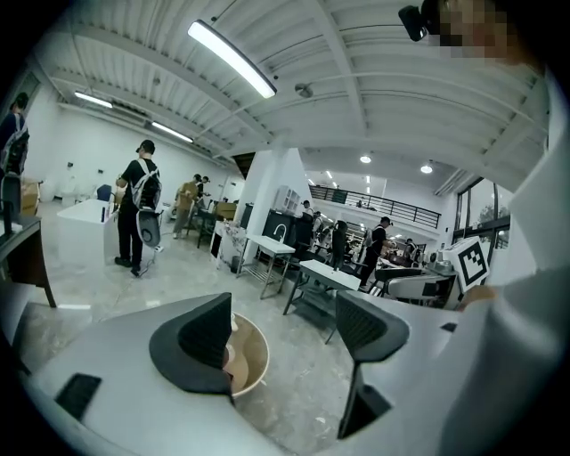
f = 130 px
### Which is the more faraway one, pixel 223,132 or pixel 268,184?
Pixel 223,132 is further away.

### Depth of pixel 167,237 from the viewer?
Close to 270 centimeters.

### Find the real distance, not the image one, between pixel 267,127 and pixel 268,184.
It's about 130 centimeters.

